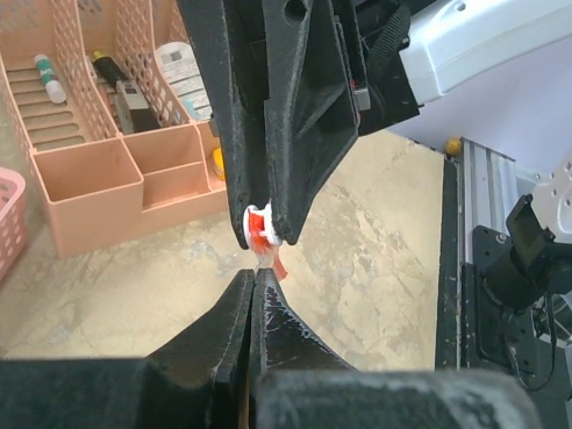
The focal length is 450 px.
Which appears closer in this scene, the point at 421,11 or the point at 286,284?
the point at 421,11

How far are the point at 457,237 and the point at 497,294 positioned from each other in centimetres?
10.2

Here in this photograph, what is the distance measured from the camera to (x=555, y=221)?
17.34 inches

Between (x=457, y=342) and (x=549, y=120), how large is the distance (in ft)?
1.36

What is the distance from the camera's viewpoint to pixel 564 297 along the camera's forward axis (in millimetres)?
586

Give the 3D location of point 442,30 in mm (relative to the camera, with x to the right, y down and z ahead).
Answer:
(93, -110, 267)

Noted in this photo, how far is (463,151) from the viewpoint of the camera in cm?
75.1

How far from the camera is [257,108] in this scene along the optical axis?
0.568ft

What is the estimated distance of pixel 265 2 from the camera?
0.520ft

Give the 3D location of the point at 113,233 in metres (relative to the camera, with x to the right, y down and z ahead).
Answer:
(-0.174, 0.019, 0.454)

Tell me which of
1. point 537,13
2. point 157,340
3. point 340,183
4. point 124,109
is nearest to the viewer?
point 537,13

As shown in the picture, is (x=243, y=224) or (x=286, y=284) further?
(x=286, y=284)

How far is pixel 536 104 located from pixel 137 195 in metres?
0.61

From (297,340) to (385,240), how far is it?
50.9cm

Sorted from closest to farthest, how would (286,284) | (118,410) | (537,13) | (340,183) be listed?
(118,410) → (537,13) → (286,284) → (340,183)

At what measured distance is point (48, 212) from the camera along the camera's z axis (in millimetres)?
394

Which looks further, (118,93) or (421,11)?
(118,93)

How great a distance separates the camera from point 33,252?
438 millimetres

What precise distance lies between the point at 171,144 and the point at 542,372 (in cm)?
48.2

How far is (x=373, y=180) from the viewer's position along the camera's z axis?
649mm

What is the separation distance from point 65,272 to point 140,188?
112 mm

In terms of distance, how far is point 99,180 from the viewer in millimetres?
471

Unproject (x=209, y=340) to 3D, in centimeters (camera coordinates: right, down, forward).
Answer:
(-1.5, 2.4, 8.8)
